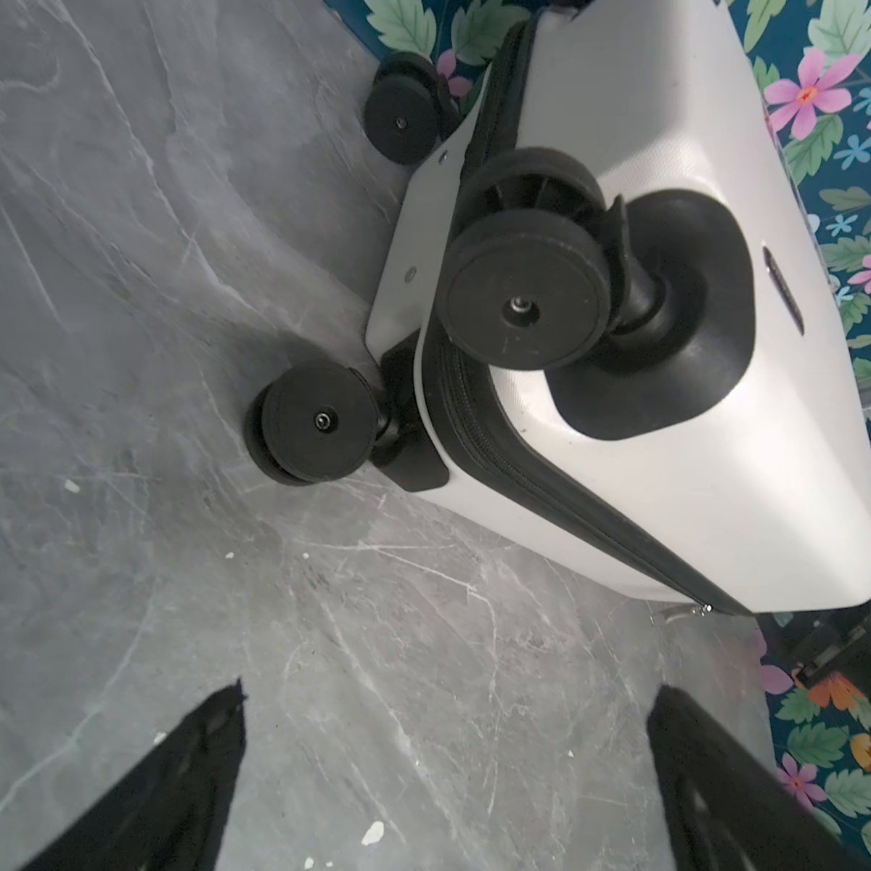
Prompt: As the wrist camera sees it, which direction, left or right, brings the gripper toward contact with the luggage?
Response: right

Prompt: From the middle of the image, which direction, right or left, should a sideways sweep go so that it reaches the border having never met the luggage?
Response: left

